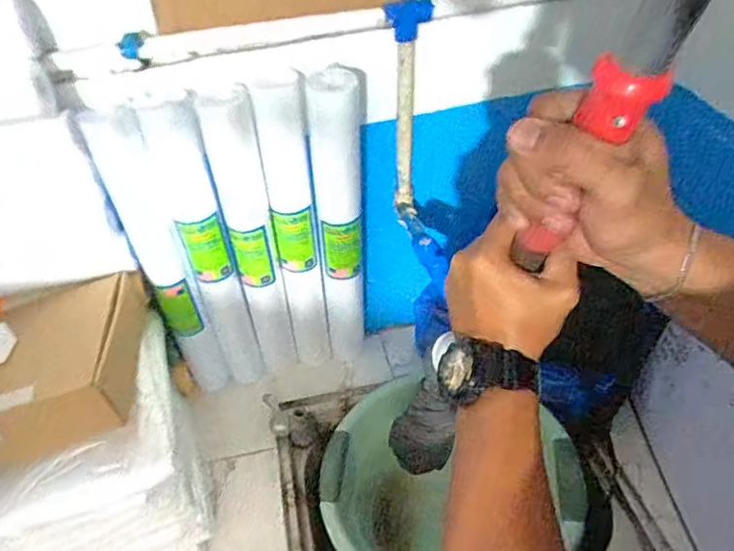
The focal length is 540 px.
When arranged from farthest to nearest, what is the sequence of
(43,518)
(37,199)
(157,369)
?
(157,369)
(37,199)
(43,518)

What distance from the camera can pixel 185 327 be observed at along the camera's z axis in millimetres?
816

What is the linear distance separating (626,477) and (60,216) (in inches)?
33.10

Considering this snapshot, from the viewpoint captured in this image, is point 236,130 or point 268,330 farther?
point 268,330

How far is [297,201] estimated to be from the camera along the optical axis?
719 mm

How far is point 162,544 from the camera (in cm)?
68.5

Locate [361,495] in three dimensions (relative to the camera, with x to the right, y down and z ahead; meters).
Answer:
(-0.011, 0.354, 0.875)

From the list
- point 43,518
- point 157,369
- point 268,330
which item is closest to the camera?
point 43,518

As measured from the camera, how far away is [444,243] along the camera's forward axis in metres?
0.899

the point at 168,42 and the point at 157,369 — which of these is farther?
the point at 157,369

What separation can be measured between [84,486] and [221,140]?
425 mm

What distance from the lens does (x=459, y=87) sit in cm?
80.5

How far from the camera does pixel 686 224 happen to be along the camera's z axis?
0.330 m

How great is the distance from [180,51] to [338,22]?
187 mm

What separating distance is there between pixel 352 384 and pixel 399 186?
1.152 feet

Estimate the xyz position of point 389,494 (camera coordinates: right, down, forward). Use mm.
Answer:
(34, 353, 881)

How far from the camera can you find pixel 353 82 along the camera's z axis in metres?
0.624

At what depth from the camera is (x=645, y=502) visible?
76.9cm

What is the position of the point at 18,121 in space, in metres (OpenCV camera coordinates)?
(-0.373, -0.164, 0.552)

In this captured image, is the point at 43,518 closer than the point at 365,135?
Yes

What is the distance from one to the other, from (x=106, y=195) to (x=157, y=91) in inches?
5.68

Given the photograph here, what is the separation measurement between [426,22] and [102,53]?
1.217 feet

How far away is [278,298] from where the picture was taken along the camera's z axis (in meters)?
0.835
